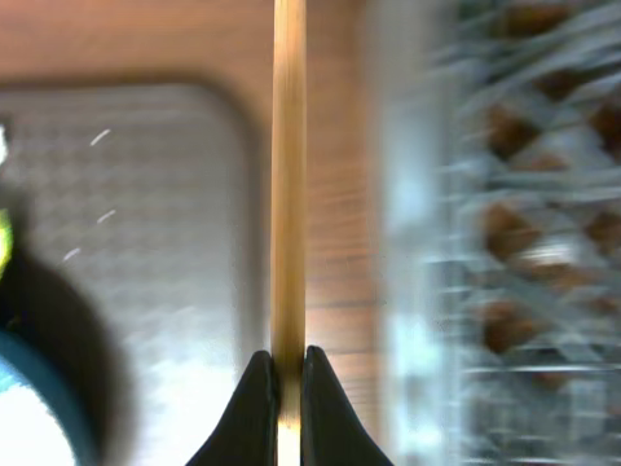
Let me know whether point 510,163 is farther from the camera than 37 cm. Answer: no
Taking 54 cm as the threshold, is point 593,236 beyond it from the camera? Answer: no
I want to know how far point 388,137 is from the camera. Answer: 23.9 cm
